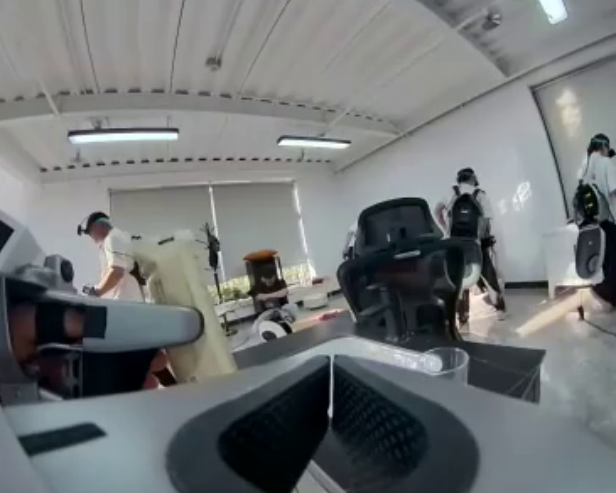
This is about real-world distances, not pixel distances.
Input: Distance, the point at (338, 88) to the point at (221, 152)?
Output: 227 cm
Input: Which object lies further away from the lens, the black office chair or the point at (515, 291)?
Output: the point at (515, 291)
